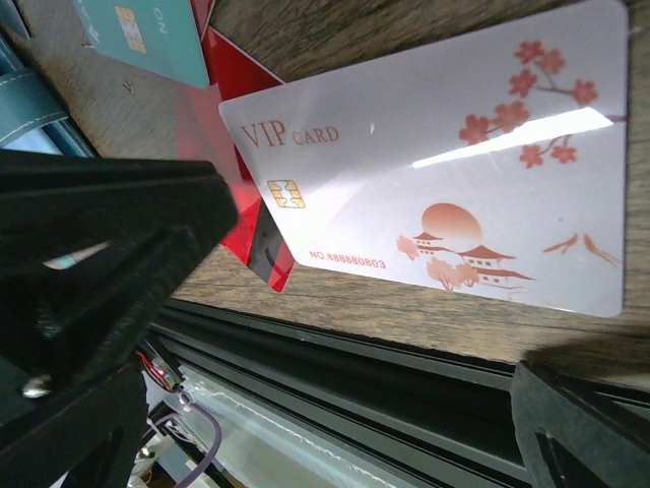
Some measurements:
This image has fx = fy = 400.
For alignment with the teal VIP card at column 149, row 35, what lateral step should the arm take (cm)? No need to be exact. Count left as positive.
+5
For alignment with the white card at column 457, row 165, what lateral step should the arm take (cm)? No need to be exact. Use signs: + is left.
-2
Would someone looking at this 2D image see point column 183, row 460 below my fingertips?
yes
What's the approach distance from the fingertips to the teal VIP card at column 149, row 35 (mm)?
44
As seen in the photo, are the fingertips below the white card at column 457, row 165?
yes
